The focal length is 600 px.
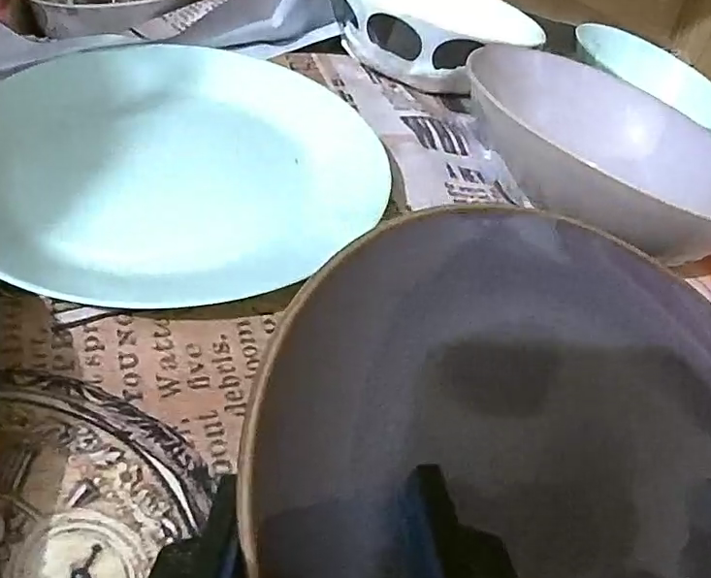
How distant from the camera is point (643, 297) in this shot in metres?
0.192

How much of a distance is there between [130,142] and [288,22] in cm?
15.6

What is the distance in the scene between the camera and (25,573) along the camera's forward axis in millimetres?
108

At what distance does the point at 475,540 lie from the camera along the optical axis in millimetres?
92

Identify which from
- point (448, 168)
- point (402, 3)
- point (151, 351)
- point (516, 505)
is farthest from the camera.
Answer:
point (402, 3)

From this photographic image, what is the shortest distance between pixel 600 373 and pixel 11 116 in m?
0.259

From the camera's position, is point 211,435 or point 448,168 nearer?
point 211,435

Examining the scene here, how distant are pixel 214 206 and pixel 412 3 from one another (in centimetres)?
25.9

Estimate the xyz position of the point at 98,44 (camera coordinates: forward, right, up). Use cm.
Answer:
(27.5, -13.4, 13.2)

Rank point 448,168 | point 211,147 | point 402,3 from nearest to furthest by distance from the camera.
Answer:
point 211,147 → point 448,168 → point 402,3

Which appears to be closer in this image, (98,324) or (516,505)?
(516,505)

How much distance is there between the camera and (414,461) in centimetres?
13.5

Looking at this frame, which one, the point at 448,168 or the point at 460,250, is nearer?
the point at 460,250

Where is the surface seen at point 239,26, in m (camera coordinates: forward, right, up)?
(0.319, -0.066, 0.154)

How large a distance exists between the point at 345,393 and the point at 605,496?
85 mm

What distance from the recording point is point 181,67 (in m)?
0.284

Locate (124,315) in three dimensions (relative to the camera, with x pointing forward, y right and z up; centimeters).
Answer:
(17.5, -7.1, -0.8)

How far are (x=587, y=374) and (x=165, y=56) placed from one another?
0.249 metres

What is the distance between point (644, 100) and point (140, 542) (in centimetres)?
32.7

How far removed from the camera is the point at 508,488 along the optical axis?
5.73 inches

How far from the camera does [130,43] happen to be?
10.92 inches

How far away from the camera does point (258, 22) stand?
12.94 inches

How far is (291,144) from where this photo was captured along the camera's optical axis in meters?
0.263
